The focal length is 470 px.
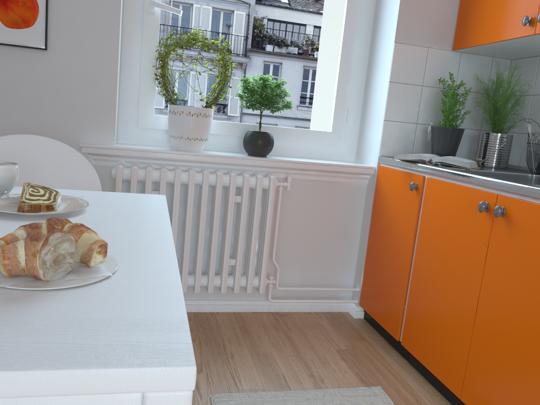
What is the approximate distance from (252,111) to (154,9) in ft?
2.22

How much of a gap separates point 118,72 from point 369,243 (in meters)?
1.48

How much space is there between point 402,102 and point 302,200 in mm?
695

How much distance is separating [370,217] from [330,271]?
0.37 metres

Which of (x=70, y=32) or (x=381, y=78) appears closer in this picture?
(x=70, y=32)

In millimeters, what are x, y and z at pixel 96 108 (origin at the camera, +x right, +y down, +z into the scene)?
(-719, -398, 2103)

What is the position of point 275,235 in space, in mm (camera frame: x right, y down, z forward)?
(95, 192, 2322)

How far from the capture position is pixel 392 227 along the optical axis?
219 cm

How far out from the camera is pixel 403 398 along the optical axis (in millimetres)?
1766

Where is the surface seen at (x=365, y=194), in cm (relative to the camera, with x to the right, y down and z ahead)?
(58, -1, 247)

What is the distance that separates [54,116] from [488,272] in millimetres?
1850

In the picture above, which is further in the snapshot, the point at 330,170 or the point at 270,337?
the point at 330,170

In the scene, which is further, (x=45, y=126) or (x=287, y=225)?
(x=287, y=225)

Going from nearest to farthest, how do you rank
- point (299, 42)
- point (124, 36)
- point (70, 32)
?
1. point (70, 32)
2. point (124, 36)
3. point (299, 42)

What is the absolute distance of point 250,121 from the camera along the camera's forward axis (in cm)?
244

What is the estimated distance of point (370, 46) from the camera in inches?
98.7

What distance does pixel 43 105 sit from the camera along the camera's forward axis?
205 centimetres

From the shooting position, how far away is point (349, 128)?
8.45ft

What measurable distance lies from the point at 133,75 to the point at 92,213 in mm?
1536

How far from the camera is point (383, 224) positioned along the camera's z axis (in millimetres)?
2267

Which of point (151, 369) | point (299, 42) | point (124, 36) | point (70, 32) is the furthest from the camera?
point (299, 42)

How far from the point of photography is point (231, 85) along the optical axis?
2381 millimetres

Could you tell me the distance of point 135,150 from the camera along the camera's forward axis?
2.11 meters
